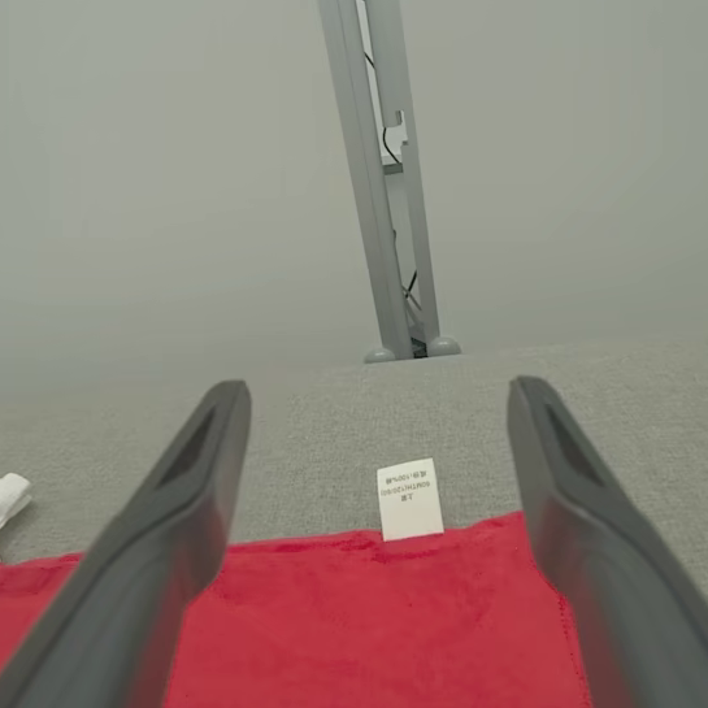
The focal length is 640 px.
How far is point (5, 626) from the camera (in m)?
0.26
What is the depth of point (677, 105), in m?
0.63
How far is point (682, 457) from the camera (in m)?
0.30
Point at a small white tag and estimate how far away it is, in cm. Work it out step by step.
Pixel: (407, 486)
Endpoints: (402, 463), (413, 535)
Size in pixels = √((413 - 402)² + (535 - 463)²) = 73 px
Actual size ≈ 3.0 cm
Depth = focal length · actual size / size in pixels = 640 · 3.0 / 73 = 26.3 cm
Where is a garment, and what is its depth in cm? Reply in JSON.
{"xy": [378, 648], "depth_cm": 22.7}
